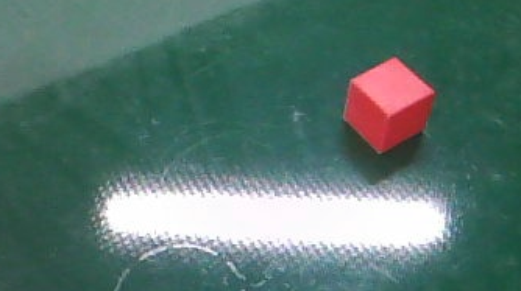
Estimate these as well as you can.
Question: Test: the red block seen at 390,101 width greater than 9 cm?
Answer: no

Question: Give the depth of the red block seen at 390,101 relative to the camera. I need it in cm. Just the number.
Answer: 43.3

